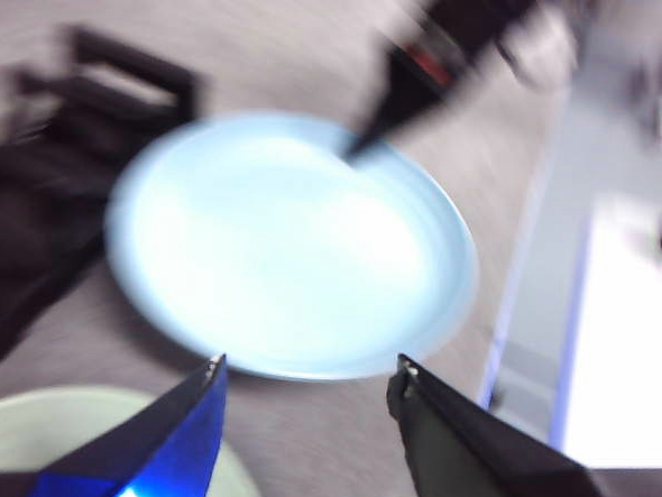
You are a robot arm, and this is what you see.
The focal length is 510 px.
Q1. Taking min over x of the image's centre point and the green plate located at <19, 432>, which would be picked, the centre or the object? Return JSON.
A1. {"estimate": "the object"}

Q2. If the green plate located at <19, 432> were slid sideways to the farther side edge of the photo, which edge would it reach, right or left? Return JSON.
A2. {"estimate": "right"}

